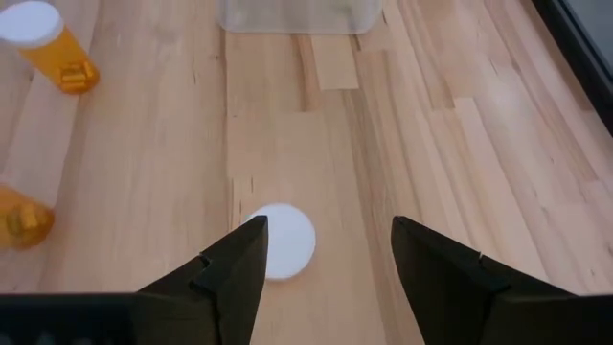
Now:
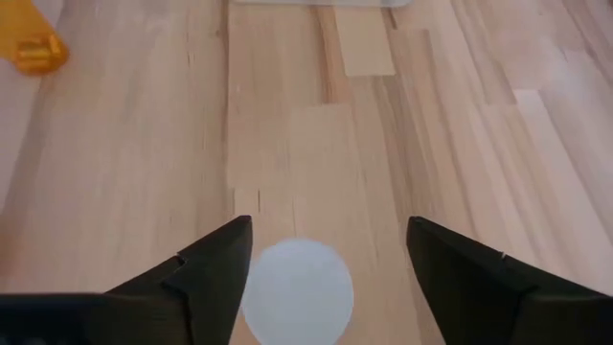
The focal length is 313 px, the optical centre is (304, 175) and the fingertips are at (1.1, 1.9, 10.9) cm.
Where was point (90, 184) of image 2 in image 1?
[121, 179]
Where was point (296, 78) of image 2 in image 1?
[280, 91]
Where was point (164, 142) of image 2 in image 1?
[177, 144]
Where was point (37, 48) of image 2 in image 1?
[76, 73]
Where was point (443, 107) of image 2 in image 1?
[397, 113]
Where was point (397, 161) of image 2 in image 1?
[360, 157]
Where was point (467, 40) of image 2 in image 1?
[418, 58]
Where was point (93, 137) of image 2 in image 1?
[121, 142]
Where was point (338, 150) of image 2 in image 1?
[314, 148]
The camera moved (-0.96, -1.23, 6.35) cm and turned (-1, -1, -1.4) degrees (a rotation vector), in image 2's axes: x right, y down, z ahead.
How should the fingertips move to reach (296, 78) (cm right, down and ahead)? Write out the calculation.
In image 1: (280, 91)
Lens distortion: small
With the camera's turn undone = (280, 91) rotated by (1, 1, 1.4) degrees = (288, 85)
Disparity in x = 288 - 296 = -8 px, too small to triangulate
Estimated depth ~ 24.5 cm
Right of the camera = (x - centre x) * depth / focal length = (296 - 304) * 24.5 / 313 = -0.6 cm
Down from the camera = (y - centre y) * depth / focal length = (78 - 175) * 24.5 / 313 = -7.6 cm
Offset = (right, down, depth) - fingertips = (-0.6, -7.6, 24.5) - (1.1, 1.9, 10.9) = (-1.7, -9.5, 13.6) cm
Would the fingertips close on that exact spot? no
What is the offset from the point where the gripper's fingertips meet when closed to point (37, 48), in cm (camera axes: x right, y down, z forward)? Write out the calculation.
In image 1: (76, 73)
Lens distortion: small
With the camera's turn undone = (76, 73) rotated by (1, 1, 1.4) degrees = (86, 63)
Disparity in x = 86 - 37 = 49 px
Pixels from centre = 86 - 304 = -218 px
Depth = (focal length * move right - pixels from centre * move ahead) / disparity = (313 * (-0.96) - (-218) * 6.35) / 49 = (-300.48 - (-1384.3)) / 49 = 1083.82 / 49 = 22.1 cm
Right of the camera ~ -19.0 cm
Down from the camera ~ -9.0 cm
Offset = (right, down, depth) - fingertips = (-19.0, -9.0, 22.1) - (1.1, 1.9, 10.9) = (-20.1, -10.9, 11.2) cm
Would the fingertips close on that exact spot? no
